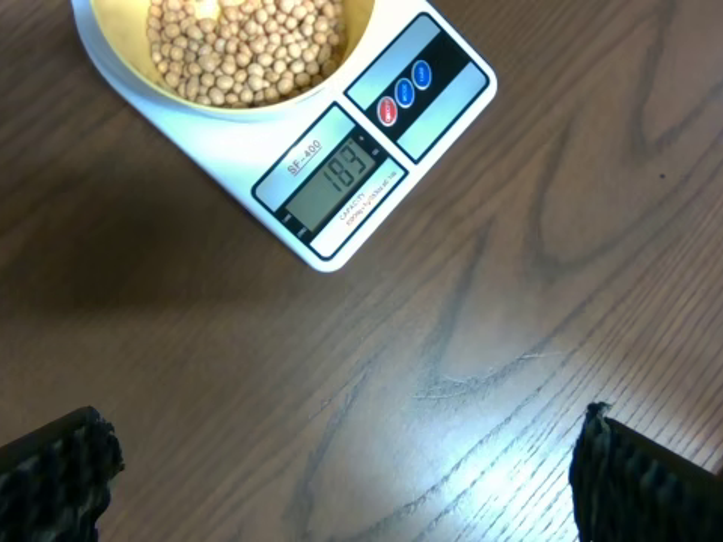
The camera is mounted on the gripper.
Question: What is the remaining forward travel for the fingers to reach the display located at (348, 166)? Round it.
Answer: 0.19 m

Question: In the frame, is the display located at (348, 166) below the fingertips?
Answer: no

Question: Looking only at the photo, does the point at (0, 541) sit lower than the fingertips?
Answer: yes

